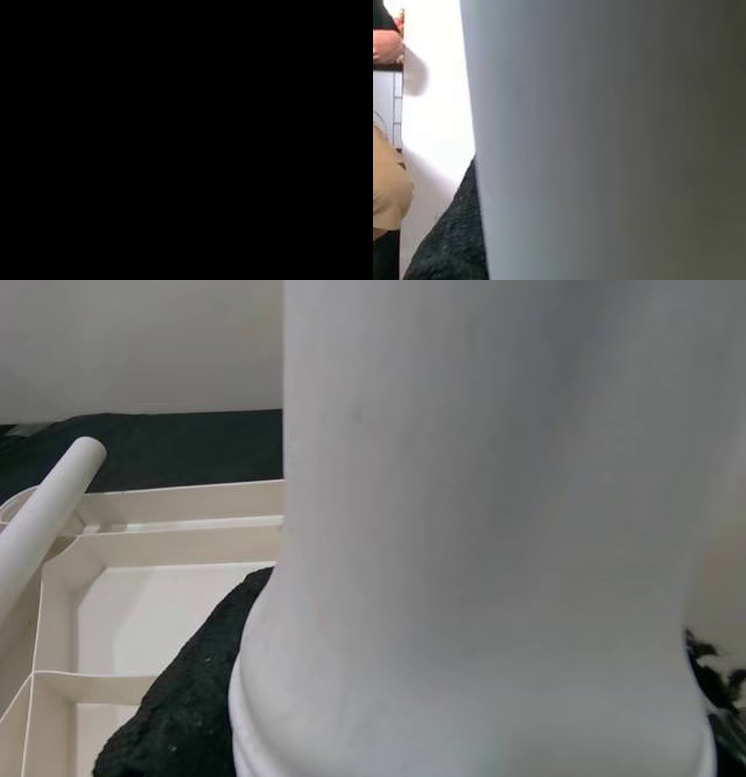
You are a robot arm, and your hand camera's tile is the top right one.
I want to know how far the spot at pixel (603,36) is from the camera. In centimetres, please. Number only.
=> 5.4
Find the distance between the spot at pixel (423,259) and the camera. In centimetres, please. Number only.
=> 7.7
Based on this photo, what's the distance between the spot at pixel (510,37) and the spot at pixel (423,259), in centimetres? Number only.
=> 3.7
